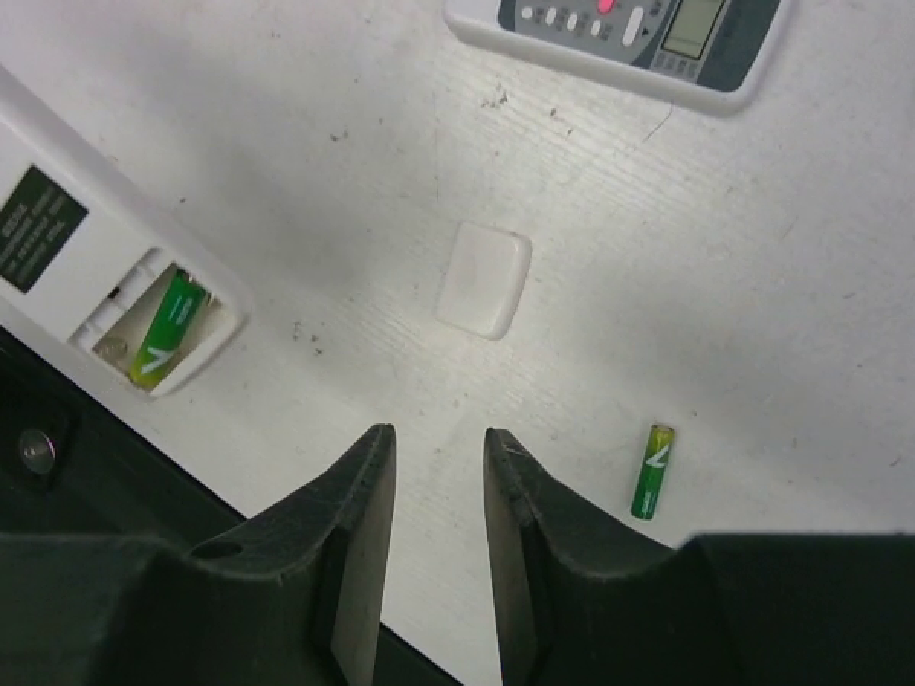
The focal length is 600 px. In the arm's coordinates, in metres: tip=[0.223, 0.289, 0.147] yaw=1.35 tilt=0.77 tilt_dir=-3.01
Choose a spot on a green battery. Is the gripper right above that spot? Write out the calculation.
Green battery: at (660, 436)
Spot straight below the gripper: (536, 359)
Error right in the picture ≈ 0.057 m
Error up in the picture ≈ -0.030 m
Picture right, in the arm's axes = (cos(yaw), sin(yaw)) = (cos(1.35), sin(1.35)) = (0.219, 0.976)
Picture up, in the arm's axes = (-sin(yaw), cos(yaw)) = (-0.976, 0.219)
Move = error right × picture right + error up × picture up = 0.057 × (0.219, 0.976) + (-0.030) × (-0.976, 0.219) = (0.042, 0.049) m
Target = tip + move = (0.223, 0.289) + (0.042, 0.049) = (0.265, 0.338) m
Length of the move = √(0.042² + 0.049²) = 0.065 m
Lined up (within 0.02 m)? 0.065 ≥ 0.02, so no
